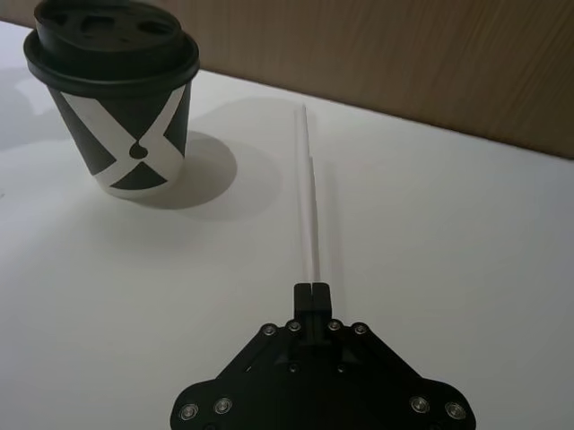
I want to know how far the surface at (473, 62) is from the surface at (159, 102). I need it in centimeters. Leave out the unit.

29.8

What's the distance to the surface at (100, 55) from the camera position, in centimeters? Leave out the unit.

16.2

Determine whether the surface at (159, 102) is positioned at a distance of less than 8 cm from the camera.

no

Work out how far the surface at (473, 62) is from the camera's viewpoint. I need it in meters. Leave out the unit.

0.335

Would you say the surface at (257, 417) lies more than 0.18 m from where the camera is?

no

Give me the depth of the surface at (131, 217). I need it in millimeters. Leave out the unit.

228

